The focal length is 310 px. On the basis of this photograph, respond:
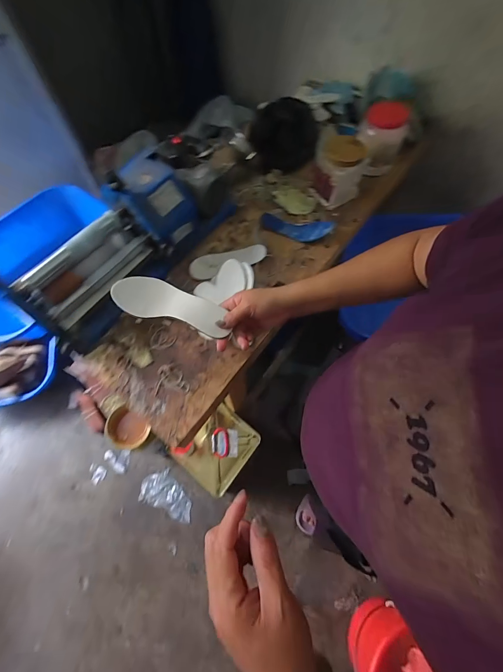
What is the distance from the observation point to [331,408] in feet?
1.276

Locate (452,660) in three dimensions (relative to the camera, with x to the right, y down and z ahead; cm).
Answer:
(11.8, 19.0, 20.0)

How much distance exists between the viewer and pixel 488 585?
18.8 centimetres

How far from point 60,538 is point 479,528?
154.7cm

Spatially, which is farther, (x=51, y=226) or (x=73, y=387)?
(x=73, y=387)

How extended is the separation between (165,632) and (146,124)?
221.3 cm

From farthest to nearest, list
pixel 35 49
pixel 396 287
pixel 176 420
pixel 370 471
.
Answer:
pixel 35 49 → pixel 176 420 → pixel 396 287 → pixel 370 471

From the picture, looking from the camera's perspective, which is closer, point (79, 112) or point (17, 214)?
point (17, 214)

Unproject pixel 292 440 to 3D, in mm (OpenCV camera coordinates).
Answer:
(168, 425, 1319)

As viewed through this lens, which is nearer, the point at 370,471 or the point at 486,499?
the point at 486,499

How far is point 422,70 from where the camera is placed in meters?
1.069

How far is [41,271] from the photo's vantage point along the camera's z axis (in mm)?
678

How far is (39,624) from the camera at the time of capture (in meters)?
1.143

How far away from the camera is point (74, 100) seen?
4.442 feet

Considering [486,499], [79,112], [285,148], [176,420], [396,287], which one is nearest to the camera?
[486,499]

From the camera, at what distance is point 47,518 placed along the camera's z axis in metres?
1.292

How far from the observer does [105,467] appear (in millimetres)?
1327

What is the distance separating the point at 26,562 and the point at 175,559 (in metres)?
0.598

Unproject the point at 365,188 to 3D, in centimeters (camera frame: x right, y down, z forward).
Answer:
(40.2, -53.0, 106.9)

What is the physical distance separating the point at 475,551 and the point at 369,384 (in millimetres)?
118

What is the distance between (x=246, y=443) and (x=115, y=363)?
0.507 metres

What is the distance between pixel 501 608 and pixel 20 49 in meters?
1.466

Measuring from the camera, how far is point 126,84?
4.393 feet
